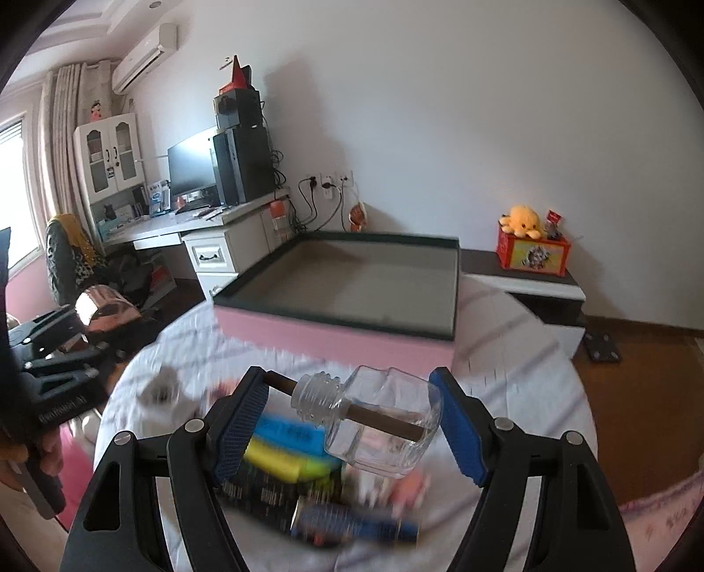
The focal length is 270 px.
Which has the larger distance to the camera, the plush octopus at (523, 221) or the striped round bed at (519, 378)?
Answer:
The plush octopus sits farther back.
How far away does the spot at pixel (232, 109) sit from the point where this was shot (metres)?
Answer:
I'd say 0.936 metres.
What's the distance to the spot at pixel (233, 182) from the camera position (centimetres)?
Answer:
Close to 108.5 centimetres.
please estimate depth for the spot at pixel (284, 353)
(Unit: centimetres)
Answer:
About 29.2 centimetres from the camera.
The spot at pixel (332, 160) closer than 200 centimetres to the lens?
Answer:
Yes.
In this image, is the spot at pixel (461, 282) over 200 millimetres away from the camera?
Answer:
Yes.
